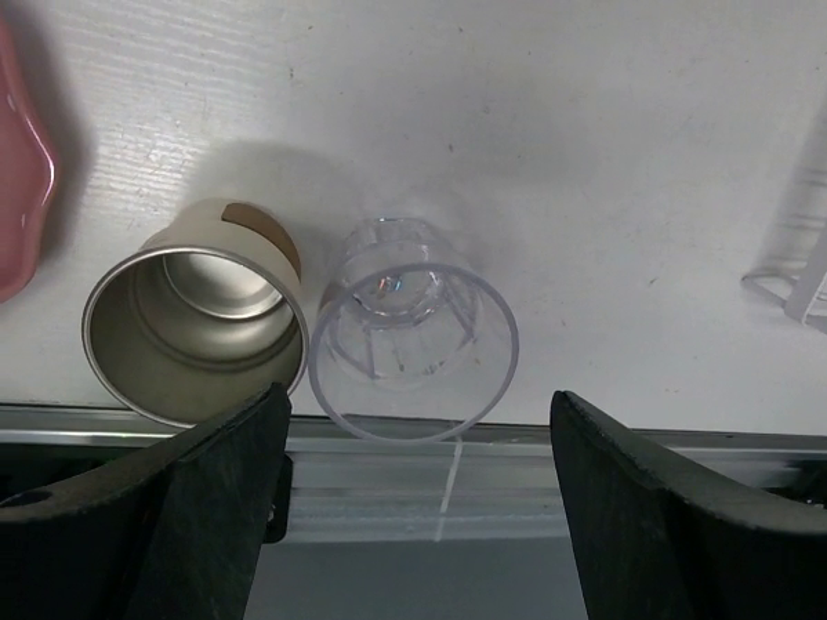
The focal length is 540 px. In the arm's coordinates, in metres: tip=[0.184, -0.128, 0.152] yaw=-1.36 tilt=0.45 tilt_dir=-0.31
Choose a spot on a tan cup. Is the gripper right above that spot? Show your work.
Tan cup: at (195, 323)
Going straight down, the gripper lands at: (364, 239)
Offset right in the image ~ -0.086 m
Offset up in the image ~ -0.035 m
Image right, in the arm's axes = (cos(yaw), sin(yaw)) = (cos(-1.36), sin(-1.36)) = (0.209, -0.978)
Image up, in the arm's axes = (-sin(yaw), cos(yaw)) = (0.978, 0.209)
Move = offset right * image right + offset up * image up = -0.086 * (0.209, -0.978) + (-0.035) * (0.978, 0.209) = (-0.052, 0.077) m
Goal = tip + move = (0.184, -0.128) + (-0.052, 0.077) = (0.132, -0.051) m
Distance to move = sqrt((-0.052)**2 + 0.077**2) = 0.093 m
Lined up (within 0.02 m)? 0.093 >= 0.02, so no
